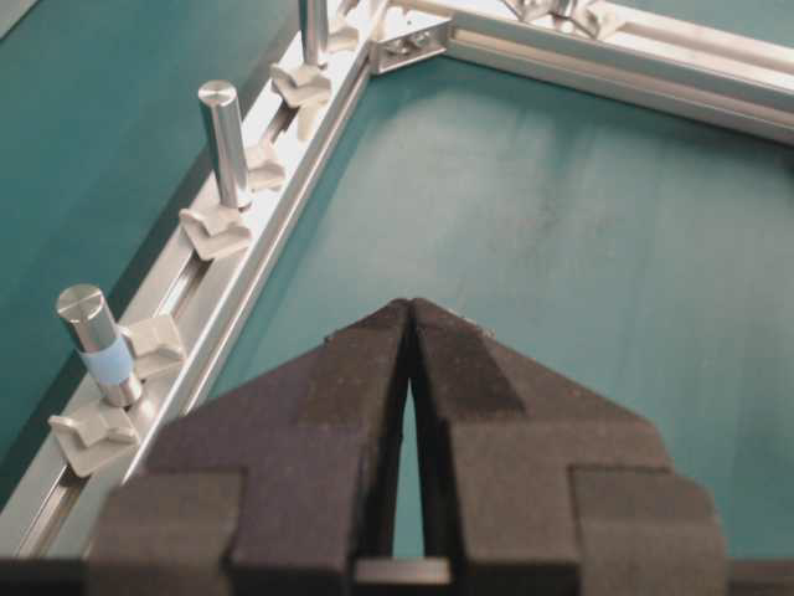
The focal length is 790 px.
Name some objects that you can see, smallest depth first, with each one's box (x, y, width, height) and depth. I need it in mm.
metal cylinder: [56, 284, 87, 123]; 205 mm
aluminum profile rail: [0, 0, 387, 558]; 234 mm
metal cylinder: [198, 81, 53, 128]; 247 mm
metal corner bracket: [0, 0, 794, 558]; 274 mm
metal cylinder: [299, 0, 30, 68]; 312 mm
aluminum profile rail: [401, 0, 393, 145]; 344 mm

